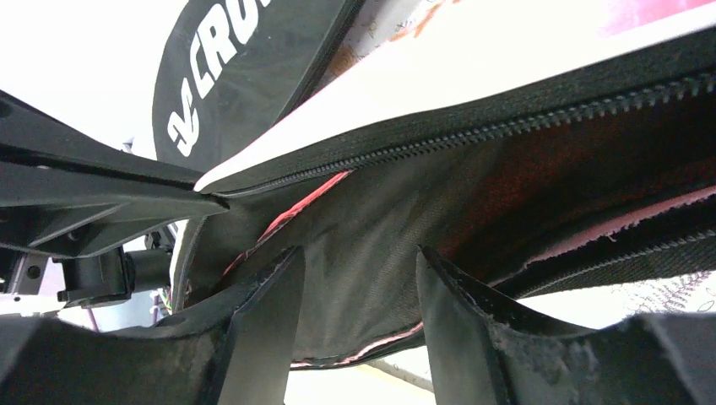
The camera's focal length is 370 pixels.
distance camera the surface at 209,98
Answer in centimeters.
37.4

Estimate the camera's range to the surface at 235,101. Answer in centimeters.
35.6

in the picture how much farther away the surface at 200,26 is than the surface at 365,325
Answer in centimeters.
13.2

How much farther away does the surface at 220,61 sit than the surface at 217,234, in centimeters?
15.9

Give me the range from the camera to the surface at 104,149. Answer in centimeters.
13.7

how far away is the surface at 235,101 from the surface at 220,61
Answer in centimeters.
3.8

